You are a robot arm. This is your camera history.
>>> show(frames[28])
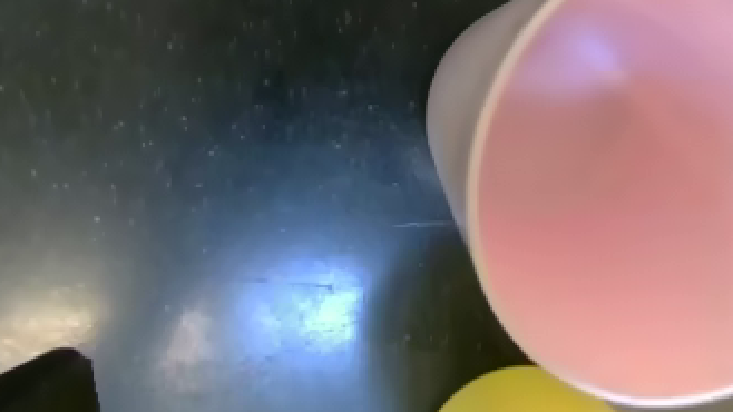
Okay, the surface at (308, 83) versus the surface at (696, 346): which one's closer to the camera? The surface at (696, 346) is closest.
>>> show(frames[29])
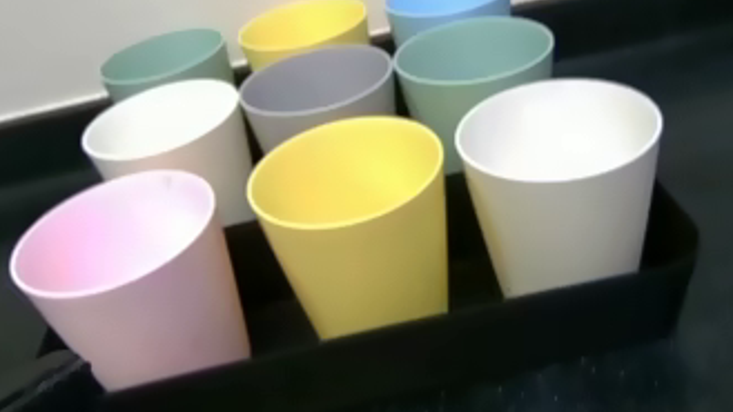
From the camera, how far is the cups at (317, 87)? It's roughly 14.9 in from the lens.
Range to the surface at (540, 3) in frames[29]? About 18.6 in from the camera.
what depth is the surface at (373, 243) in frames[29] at 9.9 in or so.
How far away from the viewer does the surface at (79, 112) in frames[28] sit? Maybe 6.8 in.
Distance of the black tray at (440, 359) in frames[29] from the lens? The black tray at (440, 359) in frames[29] sits about 10.9 in away.
